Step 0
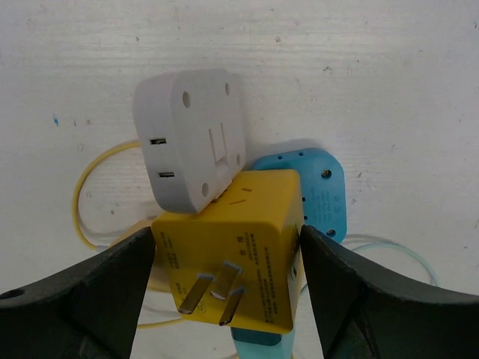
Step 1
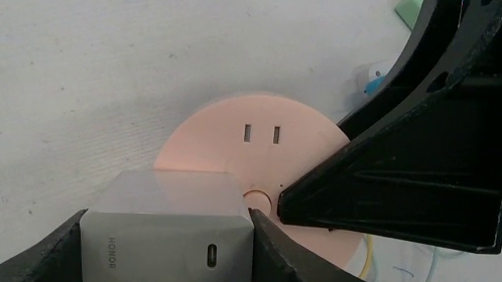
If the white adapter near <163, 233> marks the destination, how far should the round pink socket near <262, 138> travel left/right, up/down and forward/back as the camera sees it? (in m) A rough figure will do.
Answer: left 0.04 m / down 0.03 m / back 0.05 m
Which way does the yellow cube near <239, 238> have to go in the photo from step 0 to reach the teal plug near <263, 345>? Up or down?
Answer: down
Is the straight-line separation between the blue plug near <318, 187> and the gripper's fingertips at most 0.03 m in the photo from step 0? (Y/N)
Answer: N
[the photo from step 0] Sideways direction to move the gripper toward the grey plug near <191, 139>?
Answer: left
